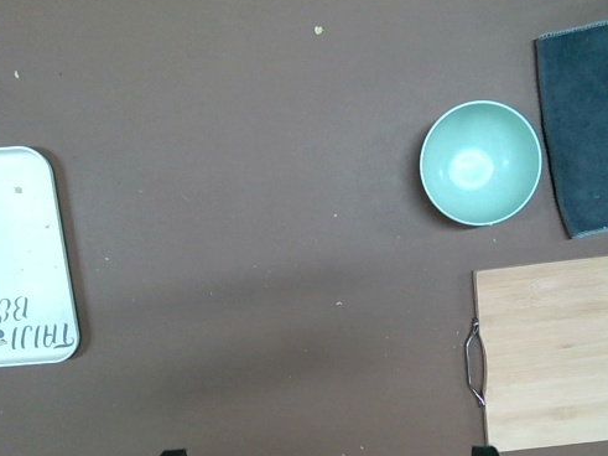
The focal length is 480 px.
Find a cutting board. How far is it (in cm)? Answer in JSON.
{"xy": [578, 353], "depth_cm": 59.6}
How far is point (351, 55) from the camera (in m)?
0.552
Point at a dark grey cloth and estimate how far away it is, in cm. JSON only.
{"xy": [592, 83], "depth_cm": 55.4}
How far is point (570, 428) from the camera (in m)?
0.610
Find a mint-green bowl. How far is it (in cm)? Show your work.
Location: (479, 151)
Edge pixels: (437, 206), (524, 119)
Span in pixels = sqrt((524 - 437)^2 + (206 - 119)^2) = 123 px
Physical span ≈ 13.3 cm
Distance from the camera = focal length * physical span / span in pixels = 480 * 13.3 / 123 = 51.9 cm
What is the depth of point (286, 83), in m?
0.557
